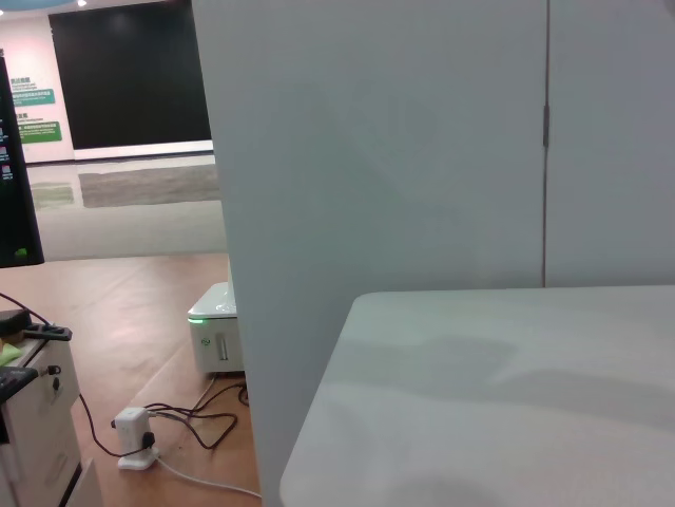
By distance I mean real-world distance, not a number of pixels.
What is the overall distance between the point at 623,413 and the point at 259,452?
1.844 ft

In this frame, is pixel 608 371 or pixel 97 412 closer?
pixel 608 371

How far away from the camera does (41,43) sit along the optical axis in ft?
22.422

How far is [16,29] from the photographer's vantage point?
6831 mm

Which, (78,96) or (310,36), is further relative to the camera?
(78,96)

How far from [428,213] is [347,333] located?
0.625 ft

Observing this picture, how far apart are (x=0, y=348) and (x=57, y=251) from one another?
301.6cm

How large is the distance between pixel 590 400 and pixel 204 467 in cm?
148.4

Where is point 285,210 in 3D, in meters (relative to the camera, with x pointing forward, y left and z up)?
(0.779, 0.072, 0.054)

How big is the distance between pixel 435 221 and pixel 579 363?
25.7 centimetres

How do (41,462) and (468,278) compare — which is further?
(41,462)

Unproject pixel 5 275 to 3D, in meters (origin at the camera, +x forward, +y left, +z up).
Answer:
(3.696, 1.941, -0.114)

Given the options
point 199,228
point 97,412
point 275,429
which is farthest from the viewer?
point 199,228

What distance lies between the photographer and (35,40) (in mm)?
6836

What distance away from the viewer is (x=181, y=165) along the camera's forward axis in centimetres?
685.1

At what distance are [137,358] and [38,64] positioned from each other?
221.53 inches

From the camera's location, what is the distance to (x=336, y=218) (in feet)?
2.528

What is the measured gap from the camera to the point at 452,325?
65.2 cm

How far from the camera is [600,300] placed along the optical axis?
2.267 feet

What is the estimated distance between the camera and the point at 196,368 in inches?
93.56

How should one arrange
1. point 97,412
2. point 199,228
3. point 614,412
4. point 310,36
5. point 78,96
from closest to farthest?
point 614,412 < point 310,36 < point 97,412 < point 199,228 < point 78,96

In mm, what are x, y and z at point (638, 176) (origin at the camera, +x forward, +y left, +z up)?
(703, -321, 85)

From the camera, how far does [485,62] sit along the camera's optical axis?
68.8 cm
